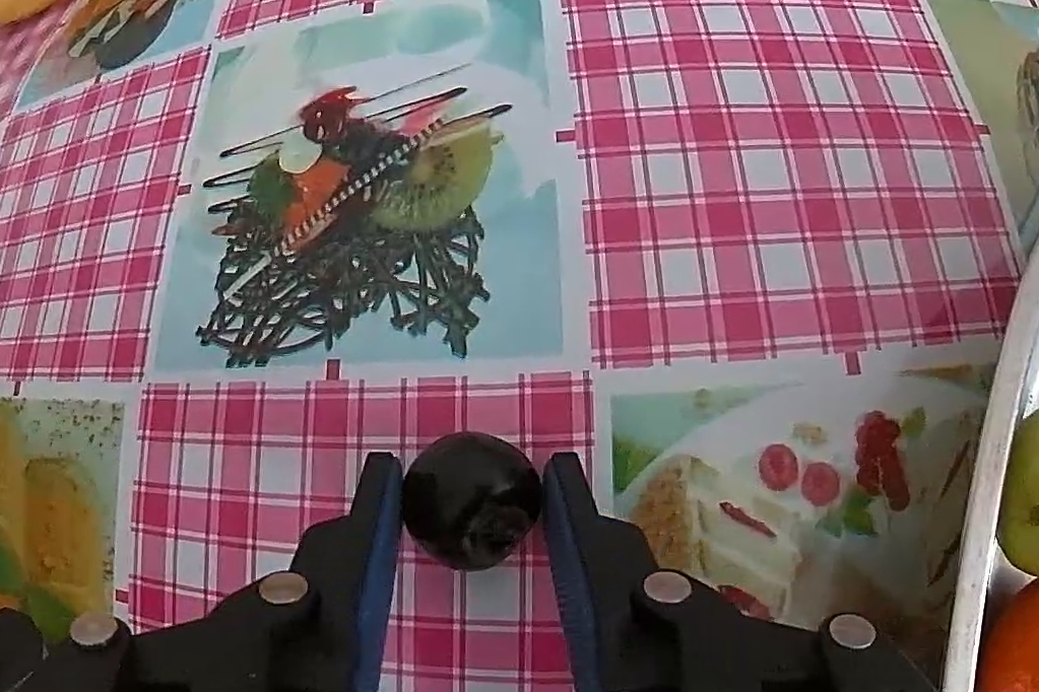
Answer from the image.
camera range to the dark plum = 11.0 cm
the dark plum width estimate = 2.6 cm
